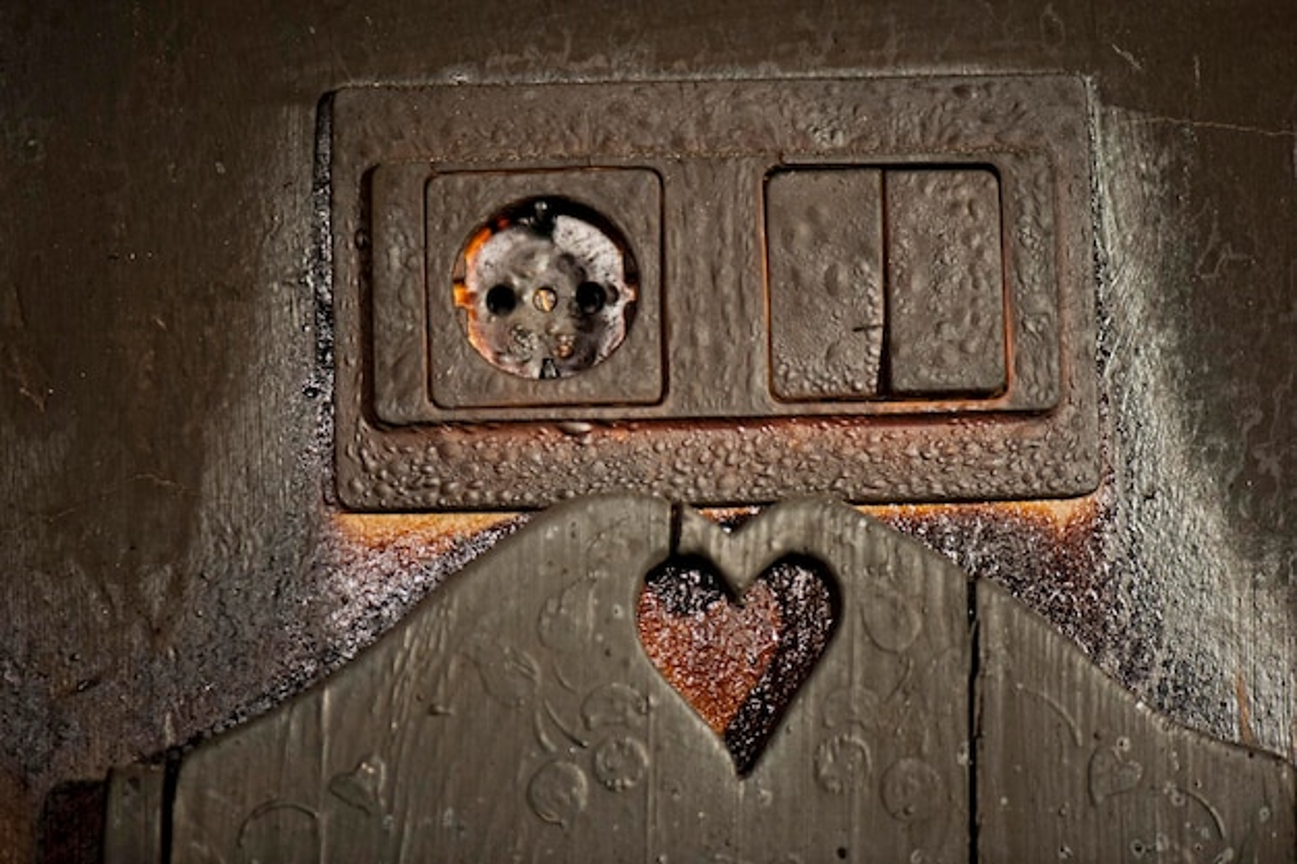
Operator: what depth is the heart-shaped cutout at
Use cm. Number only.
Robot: 51.9
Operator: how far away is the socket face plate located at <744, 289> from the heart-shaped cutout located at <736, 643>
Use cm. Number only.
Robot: 7.6
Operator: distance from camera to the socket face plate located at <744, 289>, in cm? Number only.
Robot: 51.8
